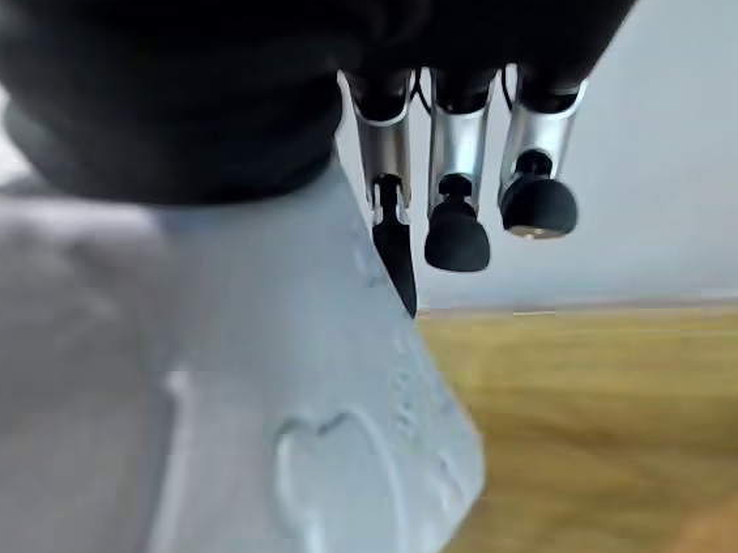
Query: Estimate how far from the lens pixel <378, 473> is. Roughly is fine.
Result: Approx. 74 millimeters
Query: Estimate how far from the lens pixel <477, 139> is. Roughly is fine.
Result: Approx. 134 millimeters
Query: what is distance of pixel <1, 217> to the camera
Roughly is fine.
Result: Approx. 60 millimeters
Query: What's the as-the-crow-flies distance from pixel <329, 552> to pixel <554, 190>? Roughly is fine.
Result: Approx. 107 millimeters
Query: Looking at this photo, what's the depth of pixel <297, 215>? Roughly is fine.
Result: Approx. 67 millimeters
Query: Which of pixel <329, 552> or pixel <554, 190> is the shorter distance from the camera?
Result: Pixel <329, 552>
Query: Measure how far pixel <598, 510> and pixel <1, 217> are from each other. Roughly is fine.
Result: Approx. 222 millimeters
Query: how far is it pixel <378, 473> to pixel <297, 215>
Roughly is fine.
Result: Approx. 48 millimeters
